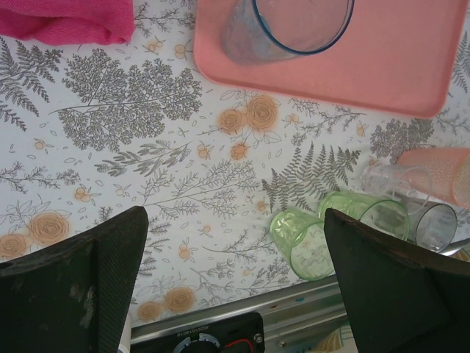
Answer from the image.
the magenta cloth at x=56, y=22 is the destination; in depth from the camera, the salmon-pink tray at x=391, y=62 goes closer
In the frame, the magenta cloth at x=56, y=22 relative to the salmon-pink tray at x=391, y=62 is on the left.
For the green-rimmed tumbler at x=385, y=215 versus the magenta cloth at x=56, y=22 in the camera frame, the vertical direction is down.
